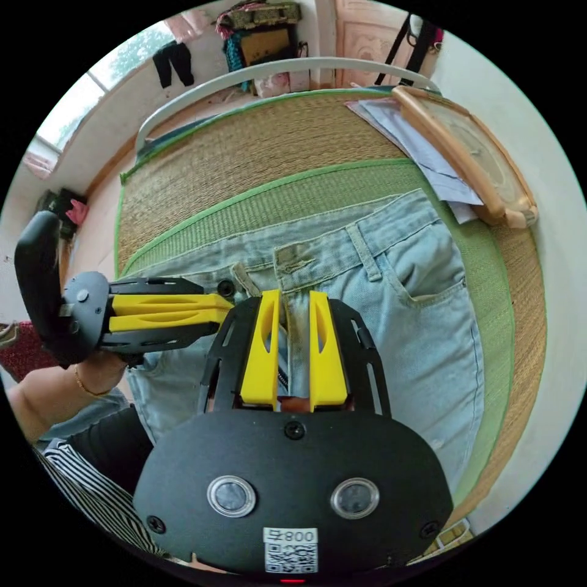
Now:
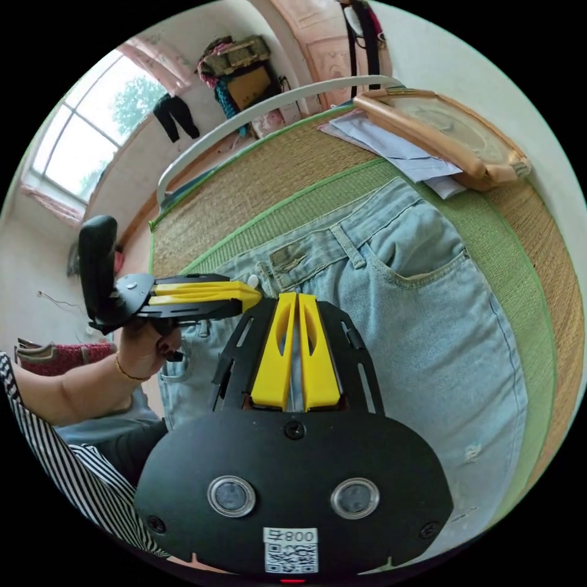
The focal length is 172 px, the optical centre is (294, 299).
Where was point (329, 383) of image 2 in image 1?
moved
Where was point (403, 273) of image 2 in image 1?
[413, 293]
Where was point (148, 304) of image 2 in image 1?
moved
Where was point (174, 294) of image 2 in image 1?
moved
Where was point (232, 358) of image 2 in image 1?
on the gripper
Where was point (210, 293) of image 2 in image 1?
moved
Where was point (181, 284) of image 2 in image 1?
moved
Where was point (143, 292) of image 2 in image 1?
moved
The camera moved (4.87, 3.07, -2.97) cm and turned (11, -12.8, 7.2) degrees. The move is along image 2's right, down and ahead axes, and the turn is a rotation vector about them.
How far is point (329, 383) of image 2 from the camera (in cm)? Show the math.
Same point in image 1: it moved, so can't triangulate
Estimated depth: about 6.5 cm
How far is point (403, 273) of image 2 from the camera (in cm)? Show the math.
Same point in image 1: (413, 293)
Lens distortion: too large to triangulate
Estimated depth: about 16.4 cm
